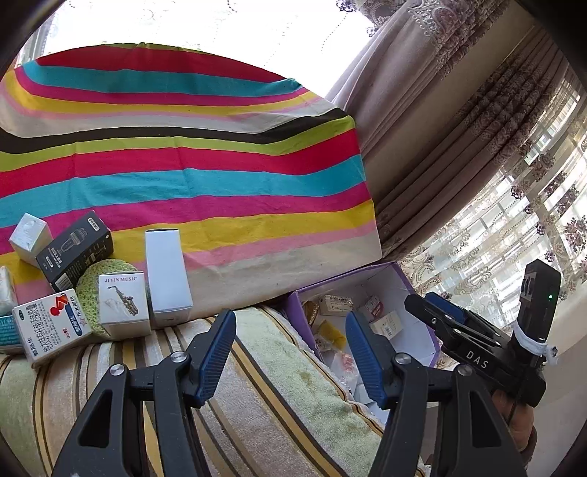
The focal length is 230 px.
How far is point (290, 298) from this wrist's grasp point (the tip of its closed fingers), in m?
0.159

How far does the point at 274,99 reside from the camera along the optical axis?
54.6cm

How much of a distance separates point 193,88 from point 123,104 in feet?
0.630

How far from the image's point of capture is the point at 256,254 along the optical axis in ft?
0.963

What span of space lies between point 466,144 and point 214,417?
112.3cm

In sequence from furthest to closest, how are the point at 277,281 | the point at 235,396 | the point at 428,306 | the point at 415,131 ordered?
the point at 415,131, the point at 277,281, the point at 428,306, the point at 235,396

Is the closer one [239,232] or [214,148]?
[239,232]

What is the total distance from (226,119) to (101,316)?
52.4cm

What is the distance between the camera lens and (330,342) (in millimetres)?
345

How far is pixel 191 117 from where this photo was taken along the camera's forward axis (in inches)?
16.32

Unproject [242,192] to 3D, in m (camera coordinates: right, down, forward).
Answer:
(-0.075, -0.099, 0.349)

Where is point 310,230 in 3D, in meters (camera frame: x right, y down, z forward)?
(0.035, -0.039, 0.380)

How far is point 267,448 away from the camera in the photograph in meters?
0.095

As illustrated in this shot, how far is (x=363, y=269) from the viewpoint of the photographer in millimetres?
393

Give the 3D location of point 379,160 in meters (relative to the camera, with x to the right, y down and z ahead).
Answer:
(0.354, -0.366, 0.787)

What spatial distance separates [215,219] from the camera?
0.952 feet

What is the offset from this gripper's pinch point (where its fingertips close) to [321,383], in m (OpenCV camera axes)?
(0.026, 0.070, 0.030)

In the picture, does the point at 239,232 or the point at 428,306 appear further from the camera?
the point at 239,232

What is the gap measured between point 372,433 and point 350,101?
63.7 centimetres

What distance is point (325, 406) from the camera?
0.452ft

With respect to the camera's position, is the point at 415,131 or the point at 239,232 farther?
the point at 415,131

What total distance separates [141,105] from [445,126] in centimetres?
114.0

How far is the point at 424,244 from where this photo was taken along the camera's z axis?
3.472 feet

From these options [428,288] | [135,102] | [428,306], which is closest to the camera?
[428,306]

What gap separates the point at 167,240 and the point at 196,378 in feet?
0.529

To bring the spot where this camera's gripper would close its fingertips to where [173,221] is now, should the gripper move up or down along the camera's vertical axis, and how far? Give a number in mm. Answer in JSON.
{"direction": "up", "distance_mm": 75}

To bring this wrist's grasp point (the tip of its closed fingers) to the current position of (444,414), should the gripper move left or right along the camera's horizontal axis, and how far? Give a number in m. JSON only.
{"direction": "right", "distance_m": 0.058}
